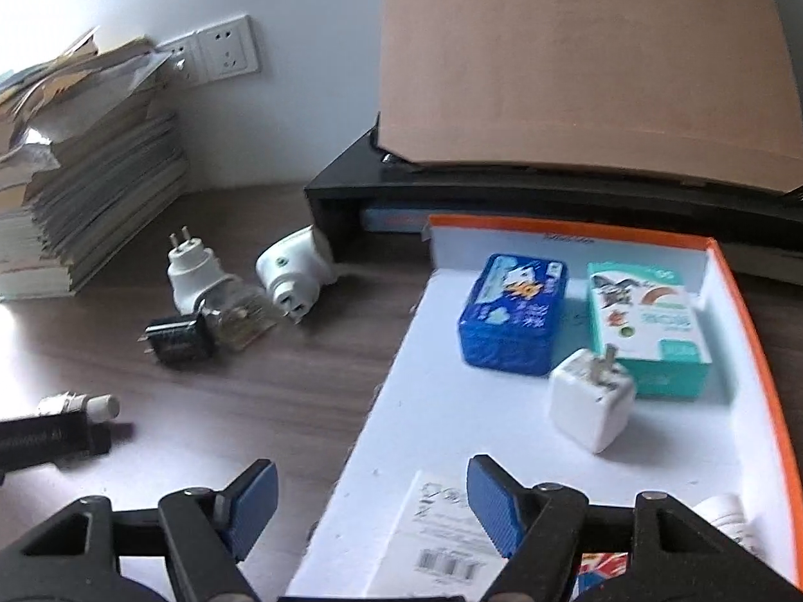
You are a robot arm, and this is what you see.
### How far should the jaws open to grab the blue tin located at [515, 313]? Reply in plain English.
About 5.9 cm, judging by the image.

### Identify whichever of the red card pack located at [602, 566] and the teal box located at [647, 329] lies farther from the camera. Reply in plain English.
The teal box is deeper.

### the depth at the white charger cube located at [593, 409]? Reply in plain English.
Looks like 21.6 cm.

### Depth of the white barcode box located at [445, 534] from the viewer? Reply in plain English.
The depth is 19.1 cm.

